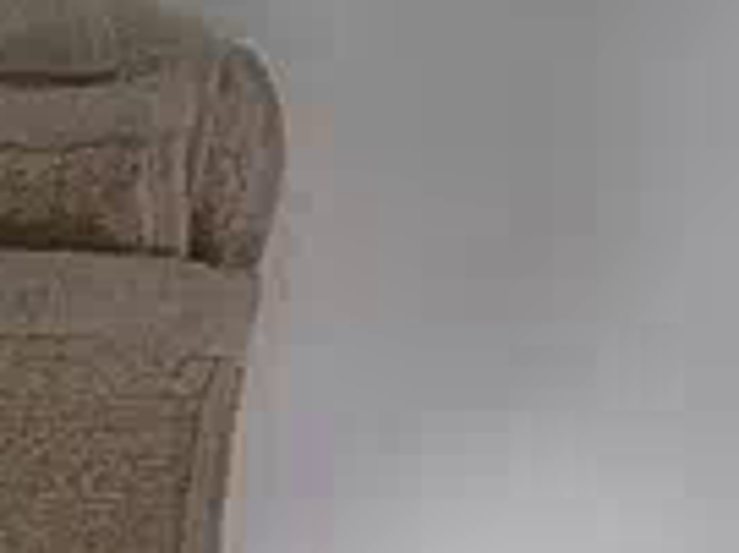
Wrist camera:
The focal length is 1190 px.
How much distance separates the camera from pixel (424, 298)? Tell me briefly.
The camera's distance to pixel (424, 298) comes out to 0.302 metres.
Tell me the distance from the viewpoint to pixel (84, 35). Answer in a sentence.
Seen from the camera, pixel (84, 35) lies at a depth of 0.226 metres.
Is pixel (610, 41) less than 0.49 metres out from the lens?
yes
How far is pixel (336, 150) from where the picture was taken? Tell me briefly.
The z-distance from the camera to pixel (336, 150) is 0.282 metres.
